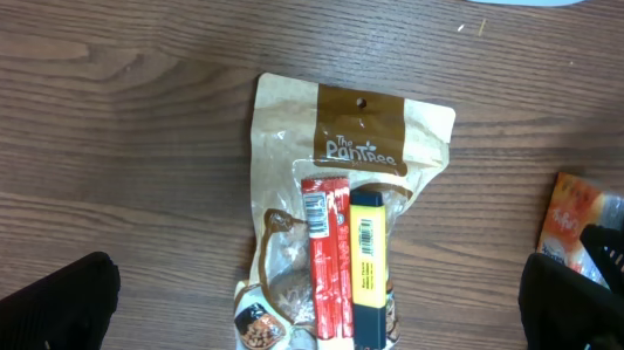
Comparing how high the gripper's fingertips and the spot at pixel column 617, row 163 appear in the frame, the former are lower.
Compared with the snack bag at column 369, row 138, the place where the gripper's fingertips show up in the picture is lower.
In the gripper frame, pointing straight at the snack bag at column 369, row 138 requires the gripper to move down.
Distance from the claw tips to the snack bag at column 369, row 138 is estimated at 0.19 m.
